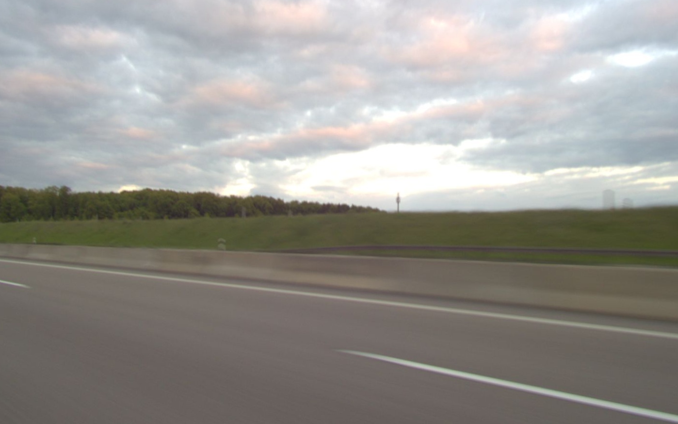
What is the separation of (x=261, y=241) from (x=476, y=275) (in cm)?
3909

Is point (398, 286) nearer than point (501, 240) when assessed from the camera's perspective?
Yes

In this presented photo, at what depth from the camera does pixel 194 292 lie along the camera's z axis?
1213 centimetres

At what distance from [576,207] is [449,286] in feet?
87.6

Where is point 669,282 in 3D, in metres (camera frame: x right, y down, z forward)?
(5.40, 1.12, 8.03)

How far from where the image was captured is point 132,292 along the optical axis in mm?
11982

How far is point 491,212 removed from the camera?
122 feet

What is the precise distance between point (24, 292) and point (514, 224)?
97.5ft

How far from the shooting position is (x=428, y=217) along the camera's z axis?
3934cm

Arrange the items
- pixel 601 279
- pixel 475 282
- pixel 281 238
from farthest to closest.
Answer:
pixel 281 238 > pixel 475 282 > pixel 601 279

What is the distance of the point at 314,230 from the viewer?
45378mm

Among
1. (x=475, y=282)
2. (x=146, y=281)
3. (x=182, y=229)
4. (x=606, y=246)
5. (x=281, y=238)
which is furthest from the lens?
(x=182, y=229)

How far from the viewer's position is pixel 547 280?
9.21 m

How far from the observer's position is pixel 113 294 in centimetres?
1177

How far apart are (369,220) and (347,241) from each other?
310cm

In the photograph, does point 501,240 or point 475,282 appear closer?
point 475,282

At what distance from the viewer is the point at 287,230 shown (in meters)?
47.8

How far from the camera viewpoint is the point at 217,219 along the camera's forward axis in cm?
5831

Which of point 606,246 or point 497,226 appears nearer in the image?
point 606,246

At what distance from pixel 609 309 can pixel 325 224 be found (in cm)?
3769

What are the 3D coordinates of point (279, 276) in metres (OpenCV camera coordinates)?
(-1.72, 1.80, 13.72)

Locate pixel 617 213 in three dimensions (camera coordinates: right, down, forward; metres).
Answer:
(17.37, 0.11, 30.75)

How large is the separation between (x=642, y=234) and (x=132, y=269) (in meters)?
27.2
